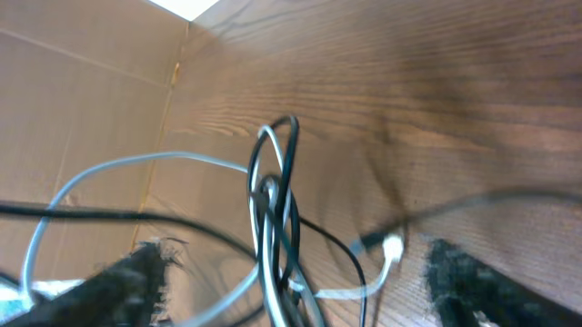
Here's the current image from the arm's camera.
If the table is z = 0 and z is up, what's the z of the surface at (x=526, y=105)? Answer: 0 mm
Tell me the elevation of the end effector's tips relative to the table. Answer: 181 mm
